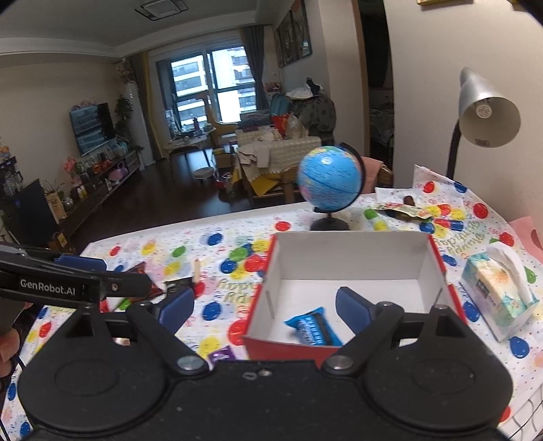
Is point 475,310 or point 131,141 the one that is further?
point 131,141

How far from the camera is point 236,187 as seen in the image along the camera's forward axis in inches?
100.58

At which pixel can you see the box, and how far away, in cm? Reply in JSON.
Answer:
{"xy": [353, 268], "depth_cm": 44.2}

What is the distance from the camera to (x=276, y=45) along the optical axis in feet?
11.584

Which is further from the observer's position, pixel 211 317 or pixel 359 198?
pixel 359 198

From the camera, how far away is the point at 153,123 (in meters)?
4.256

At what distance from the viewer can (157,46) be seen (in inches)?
138.52

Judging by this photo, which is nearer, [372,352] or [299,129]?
[372,352]

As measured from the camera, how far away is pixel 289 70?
3.068 m

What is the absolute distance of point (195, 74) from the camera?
13.415ft

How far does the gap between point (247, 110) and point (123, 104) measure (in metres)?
2.396

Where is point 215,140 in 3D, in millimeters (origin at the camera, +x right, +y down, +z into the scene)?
(-930, -1646, 4337)

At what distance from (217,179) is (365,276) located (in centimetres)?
262.8

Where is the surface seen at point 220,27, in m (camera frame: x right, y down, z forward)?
(-0.781, -3.459, 3.196)

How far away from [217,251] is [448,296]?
493 mm

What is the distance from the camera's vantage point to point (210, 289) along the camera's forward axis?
1.620 ft

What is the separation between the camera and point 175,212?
2.539m

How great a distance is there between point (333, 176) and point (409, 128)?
80.8 centimetres
